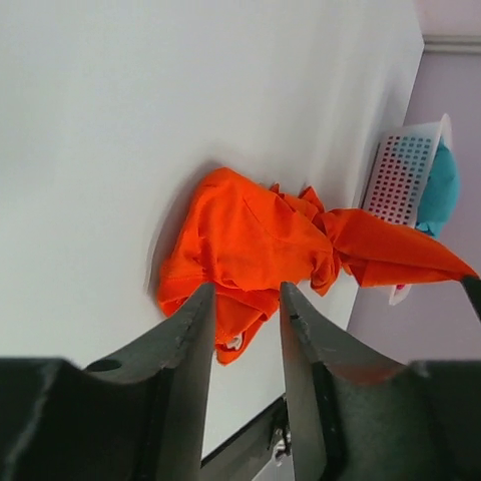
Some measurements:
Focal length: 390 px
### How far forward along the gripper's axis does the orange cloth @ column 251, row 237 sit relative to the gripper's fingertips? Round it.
6 in

